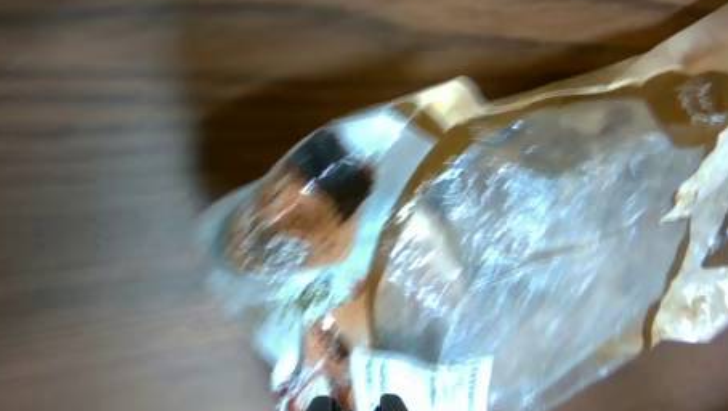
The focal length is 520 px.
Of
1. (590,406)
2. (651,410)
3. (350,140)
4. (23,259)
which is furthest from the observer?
(651,410)

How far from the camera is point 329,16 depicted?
4.23 inches

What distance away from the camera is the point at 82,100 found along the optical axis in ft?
0.328

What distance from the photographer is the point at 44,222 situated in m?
0.113

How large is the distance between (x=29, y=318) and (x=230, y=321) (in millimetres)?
53

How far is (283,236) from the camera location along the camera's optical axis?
0.102m

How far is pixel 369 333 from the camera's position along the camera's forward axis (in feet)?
0.413

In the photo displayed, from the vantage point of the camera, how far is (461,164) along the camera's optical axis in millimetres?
107

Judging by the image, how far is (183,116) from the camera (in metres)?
0.109

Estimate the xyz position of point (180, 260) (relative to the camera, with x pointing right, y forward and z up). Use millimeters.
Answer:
(-48, 133, -14)

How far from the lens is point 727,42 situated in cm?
13.2

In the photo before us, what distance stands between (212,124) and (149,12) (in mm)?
26

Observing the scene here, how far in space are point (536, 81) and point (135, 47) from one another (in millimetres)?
95

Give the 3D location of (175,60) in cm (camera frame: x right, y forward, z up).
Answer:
(-3.7, 10.2, 2.8)

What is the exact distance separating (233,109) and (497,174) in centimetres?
5.8

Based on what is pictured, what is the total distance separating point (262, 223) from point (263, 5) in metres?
0.042

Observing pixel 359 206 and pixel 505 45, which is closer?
pixel 359 206

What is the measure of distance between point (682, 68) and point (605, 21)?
2.1cm

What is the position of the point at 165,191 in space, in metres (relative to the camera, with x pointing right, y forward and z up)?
(-0.046, 0.119, 0.003)

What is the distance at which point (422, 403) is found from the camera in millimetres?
145

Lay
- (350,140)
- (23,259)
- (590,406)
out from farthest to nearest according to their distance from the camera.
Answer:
(590,406)
(23,259)
(350,140)

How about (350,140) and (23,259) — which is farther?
(23,259)

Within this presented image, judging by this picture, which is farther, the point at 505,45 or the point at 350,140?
the point at 505,45
